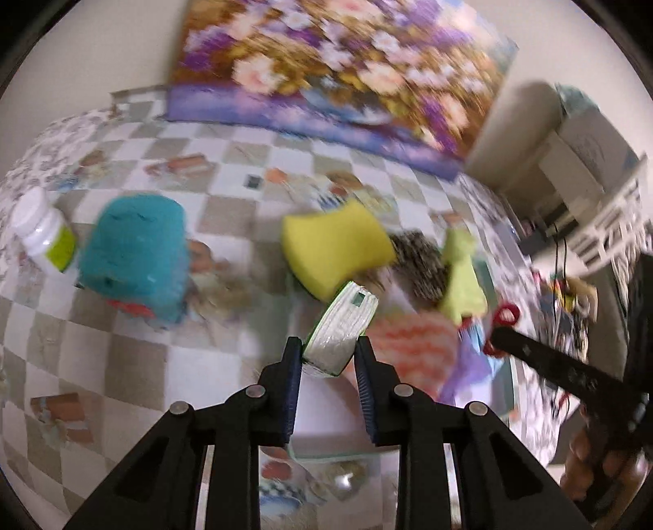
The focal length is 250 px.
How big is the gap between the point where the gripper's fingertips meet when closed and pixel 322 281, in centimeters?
7.6

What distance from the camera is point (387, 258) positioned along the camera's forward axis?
234 millimetres

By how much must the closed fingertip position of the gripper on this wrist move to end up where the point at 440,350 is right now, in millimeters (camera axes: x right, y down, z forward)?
(92, 21, 49)

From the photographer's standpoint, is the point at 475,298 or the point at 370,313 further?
the point at 475,298

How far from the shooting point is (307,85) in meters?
0.315

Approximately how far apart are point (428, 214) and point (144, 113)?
57.2 cm

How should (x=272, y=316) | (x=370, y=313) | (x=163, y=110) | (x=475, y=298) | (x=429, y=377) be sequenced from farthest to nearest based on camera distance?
1. (x=163, y=110)
2. (x=475, y=298)
3. (x=272, y=316)
4. (x=429, y=377)
5. (x=370, y=313)

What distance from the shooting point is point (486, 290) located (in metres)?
0.323

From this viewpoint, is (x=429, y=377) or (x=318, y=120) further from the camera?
(x=318, y=120)

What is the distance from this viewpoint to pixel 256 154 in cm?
32.6

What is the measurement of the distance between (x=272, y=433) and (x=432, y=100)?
0.510 metres

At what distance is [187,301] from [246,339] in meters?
0.068

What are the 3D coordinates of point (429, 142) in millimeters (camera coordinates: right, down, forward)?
(201, -268, 402)

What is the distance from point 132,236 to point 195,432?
0.140m

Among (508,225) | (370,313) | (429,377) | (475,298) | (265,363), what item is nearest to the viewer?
(370,313)

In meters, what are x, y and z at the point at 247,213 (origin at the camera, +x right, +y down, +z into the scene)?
(-0.091, -0.078, 0.275)

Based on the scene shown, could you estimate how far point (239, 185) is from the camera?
290mm

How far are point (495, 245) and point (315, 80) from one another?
18.02 inches

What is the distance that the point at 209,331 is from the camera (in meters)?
0.206

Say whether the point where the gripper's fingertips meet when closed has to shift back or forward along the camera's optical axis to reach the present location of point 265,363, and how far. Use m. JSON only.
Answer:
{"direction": "forward", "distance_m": 0.079}

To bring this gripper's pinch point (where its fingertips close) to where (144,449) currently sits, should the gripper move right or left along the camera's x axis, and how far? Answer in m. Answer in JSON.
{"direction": "left", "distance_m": 0.050}

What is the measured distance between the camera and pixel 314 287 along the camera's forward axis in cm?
20.3

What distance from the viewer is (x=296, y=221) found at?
20.9cm

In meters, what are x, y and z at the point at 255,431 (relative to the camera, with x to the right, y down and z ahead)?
(-0.021, 0.045, 0.063)

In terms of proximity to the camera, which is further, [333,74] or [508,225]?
[508,225]

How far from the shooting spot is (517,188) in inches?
22.33

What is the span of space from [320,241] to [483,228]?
403 mm
